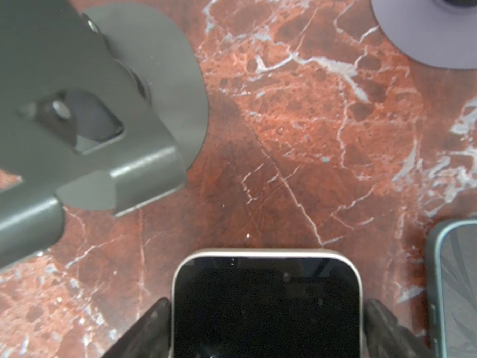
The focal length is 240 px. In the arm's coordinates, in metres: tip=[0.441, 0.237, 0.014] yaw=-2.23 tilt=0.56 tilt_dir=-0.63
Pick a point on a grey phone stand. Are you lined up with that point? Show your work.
Grey phone stand: pixel (58, 82)
Spot straight below the gripper: (262, 310)
Offset right in the picture ≈ -0.038 m
Offset up in the picture ≈ 0.063 m
Picture right, in the arm's axes = (cos(yaw), sin(yaw)) = (cos(-2.23), sin(-2.23)) = (-0.612, -0.790)
Picture up, in the arm's axes = (-sin(yaw), cos(yaw)) = (0.790, -0.612)
Move = offset right * picture right + offset up * picture up = -0.038 * (-0.612, -0.790) + 0.063 * (0.790, -0.612) = (0.073, -0.009) m
New position = tip + move = (0.441, 0.237) + (0.073, -0.009) = (0.514, 0.228) m
Length of the move = sqrt(0.073^2 + (-0.009)^2) = 0.074 m
Lined up (within 0.02 m)? 0.074 >= 0.02, so no
